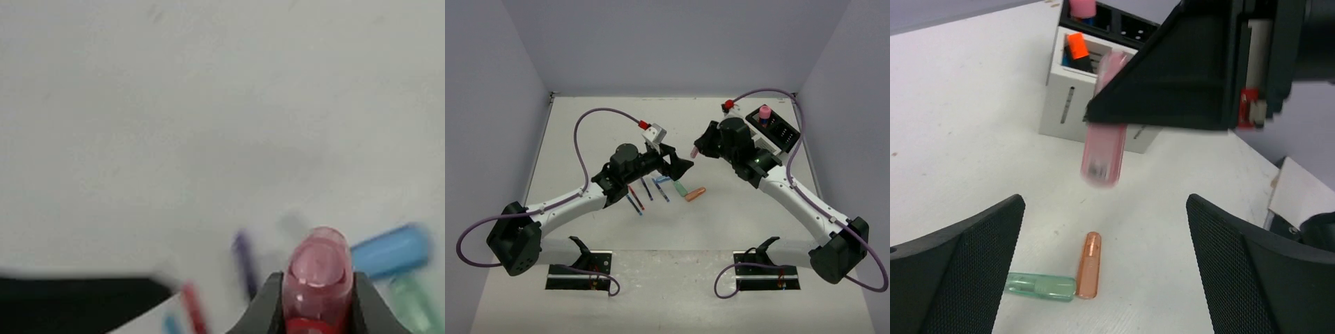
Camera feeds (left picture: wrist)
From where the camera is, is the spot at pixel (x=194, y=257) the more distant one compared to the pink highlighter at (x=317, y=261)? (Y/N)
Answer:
Y
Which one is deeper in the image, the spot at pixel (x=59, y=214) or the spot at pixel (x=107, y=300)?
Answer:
the spot at pixel (x=59, y=214)
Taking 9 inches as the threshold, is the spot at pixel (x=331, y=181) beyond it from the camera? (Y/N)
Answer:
Y
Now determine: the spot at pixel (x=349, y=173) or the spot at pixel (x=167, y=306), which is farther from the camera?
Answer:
the spot at pixel (x=167, y=306)
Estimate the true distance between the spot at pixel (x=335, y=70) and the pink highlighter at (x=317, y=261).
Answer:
12.6 inches
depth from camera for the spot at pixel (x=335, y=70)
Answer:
16.8 inches
